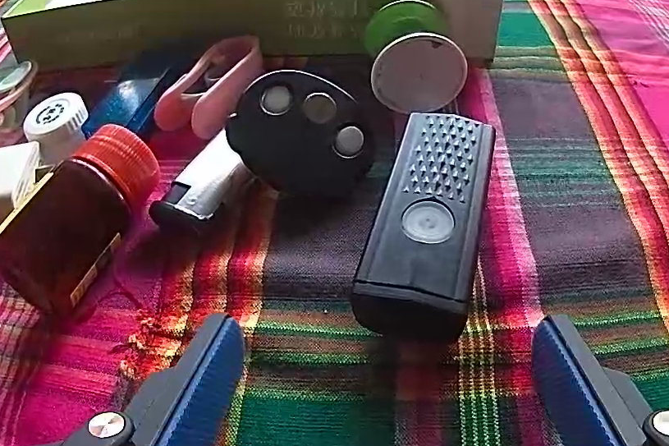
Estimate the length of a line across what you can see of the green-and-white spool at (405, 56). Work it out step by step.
Actual span ≈ 3.0 cm
Endpoints: (374, 61), (460, 49)
Apparent span = √((460 − 374)² + (61 − 49)²) = 87 px
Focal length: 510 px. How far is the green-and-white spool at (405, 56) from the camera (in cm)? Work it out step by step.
Distance = focal length × actual span ÷ apparent span = 510 × 3.0 ÷ 87 = 17.6 cm
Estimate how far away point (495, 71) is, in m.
0.206
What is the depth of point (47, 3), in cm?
22.4
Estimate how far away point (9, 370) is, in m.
0.110
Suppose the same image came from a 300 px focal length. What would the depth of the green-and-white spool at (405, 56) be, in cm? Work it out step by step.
Distance = focal length × actual span ÷ apparent span = 300 × 3.0 ÷ 87 = 10.3 cm
